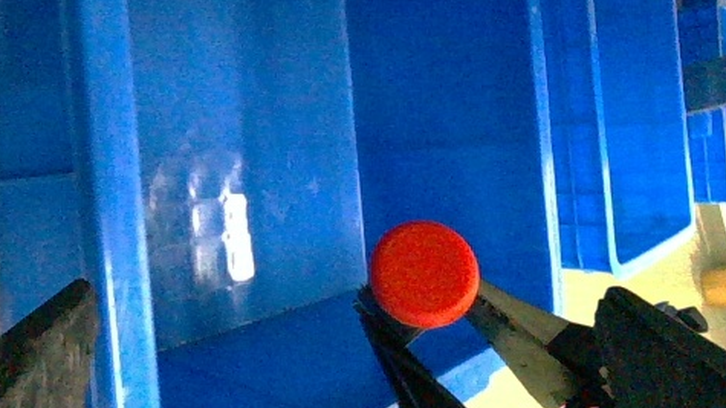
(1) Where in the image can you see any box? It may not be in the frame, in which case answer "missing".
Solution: <116, 251>
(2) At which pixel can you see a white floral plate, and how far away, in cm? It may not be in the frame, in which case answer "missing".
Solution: missing
